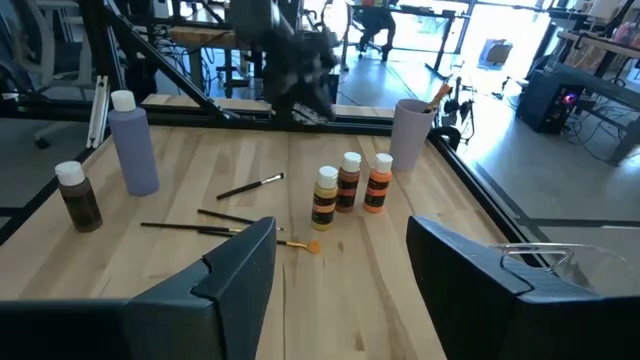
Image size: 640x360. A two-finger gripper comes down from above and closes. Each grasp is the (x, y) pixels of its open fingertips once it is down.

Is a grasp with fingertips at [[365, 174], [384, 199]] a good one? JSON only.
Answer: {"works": false, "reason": "slips"}

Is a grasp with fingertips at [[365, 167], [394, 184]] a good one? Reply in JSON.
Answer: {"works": true}

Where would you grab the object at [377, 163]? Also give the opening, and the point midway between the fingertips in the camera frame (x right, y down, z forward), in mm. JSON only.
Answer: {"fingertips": [[364, 171], [396, 179]], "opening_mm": 51, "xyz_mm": [99, -2, 515]}

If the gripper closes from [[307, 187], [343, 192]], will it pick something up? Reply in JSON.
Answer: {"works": true}

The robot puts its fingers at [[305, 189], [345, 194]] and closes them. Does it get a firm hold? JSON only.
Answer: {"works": true}

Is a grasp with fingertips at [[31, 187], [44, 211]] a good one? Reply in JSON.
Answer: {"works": false, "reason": "misses"}

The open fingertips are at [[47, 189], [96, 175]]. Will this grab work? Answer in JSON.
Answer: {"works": true}

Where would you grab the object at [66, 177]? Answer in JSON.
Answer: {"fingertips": [[41, 188], [106, 182]]}

